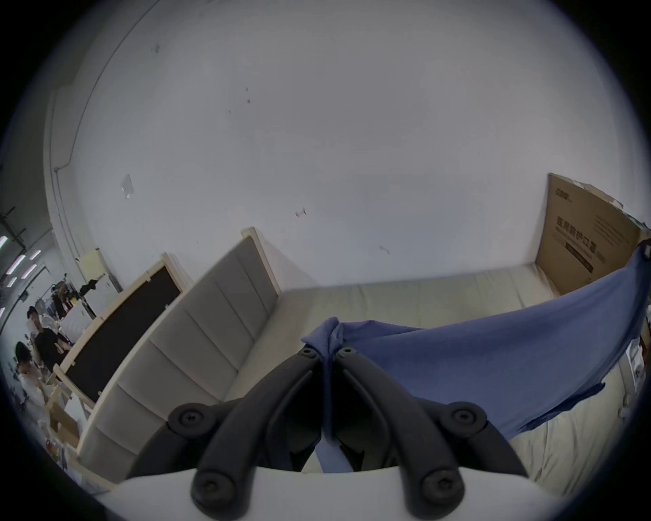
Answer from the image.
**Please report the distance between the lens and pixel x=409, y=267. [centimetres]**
85.3 centimetres

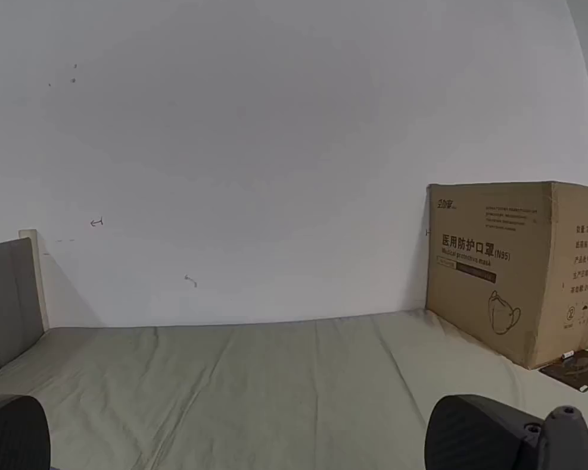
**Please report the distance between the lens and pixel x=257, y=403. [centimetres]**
68.1 centimetres

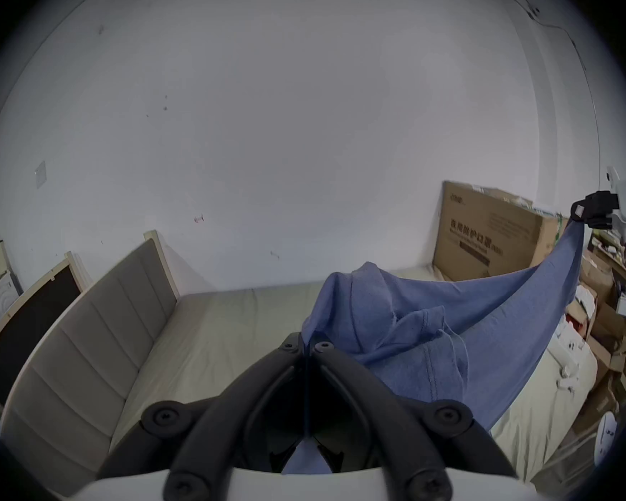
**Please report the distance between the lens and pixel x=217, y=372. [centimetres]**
55.3 centimetres

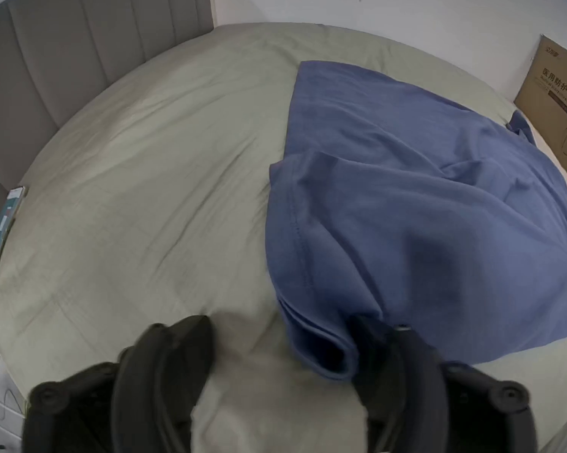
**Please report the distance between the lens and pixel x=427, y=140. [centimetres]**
19.7 centimetres

